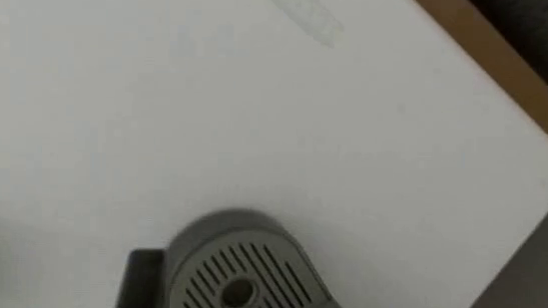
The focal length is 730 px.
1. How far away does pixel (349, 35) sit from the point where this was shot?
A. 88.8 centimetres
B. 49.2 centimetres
B
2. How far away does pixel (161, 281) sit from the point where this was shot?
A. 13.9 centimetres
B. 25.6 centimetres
A
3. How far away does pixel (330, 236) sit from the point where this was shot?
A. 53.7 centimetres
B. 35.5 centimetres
A
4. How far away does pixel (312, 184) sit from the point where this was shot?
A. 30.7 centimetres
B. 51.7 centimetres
B
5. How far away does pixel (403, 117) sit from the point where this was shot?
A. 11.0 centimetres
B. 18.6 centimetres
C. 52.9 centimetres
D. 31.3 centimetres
C
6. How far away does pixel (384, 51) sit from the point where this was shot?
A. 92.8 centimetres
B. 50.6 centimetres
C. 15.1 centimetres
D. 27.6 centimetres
B
